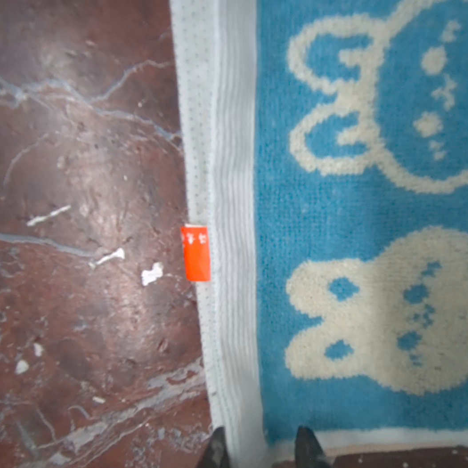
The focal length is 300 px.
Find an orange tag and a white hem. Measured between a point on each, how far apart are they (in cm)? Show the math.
Orange tag: at (197, 253), depth ~ 9.0 cm
White hem: at (240, 417), depth ~ 9.3 cm
Offset across the image ~ 4.9 cm
Depth offset = 9.3 - 9.0 = 0.3 cm
Distance = sqrt(offset across the image**2 + depth offset**2) = sqrt(4.9**2 + 0.3**2) = 4.9 cm
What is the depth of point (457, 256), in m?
0.09
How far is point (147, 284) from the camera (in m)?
0.10
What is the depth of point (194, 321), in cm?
10.1
